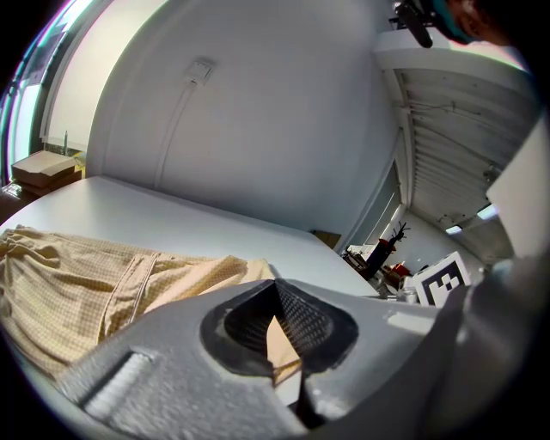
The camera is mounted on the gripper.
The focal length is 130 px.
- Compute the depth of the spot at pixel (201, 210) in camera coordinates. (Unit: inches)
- 17.9 in
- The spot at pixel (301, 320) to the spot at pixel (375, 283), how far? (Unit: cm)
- 484.0 cm
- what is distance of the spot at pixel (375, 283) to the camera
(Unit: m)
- 3.152 m
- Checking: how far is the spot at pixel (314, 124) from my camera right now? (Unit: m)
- 0.623 m
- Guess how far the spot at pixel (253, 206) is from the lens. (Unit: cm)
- 68.9 cm
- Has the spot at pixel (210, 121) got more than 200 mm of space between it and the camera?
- yes
